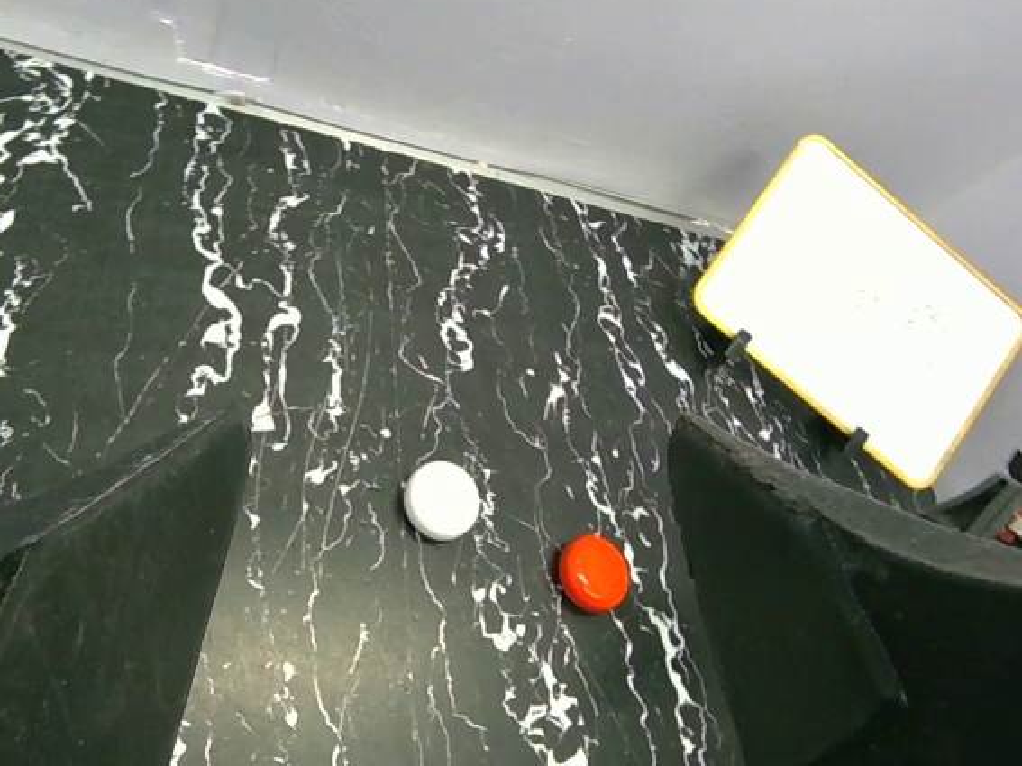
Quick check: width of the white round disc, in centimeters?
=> 4.9
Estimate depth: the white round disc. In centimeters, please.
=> 43.8
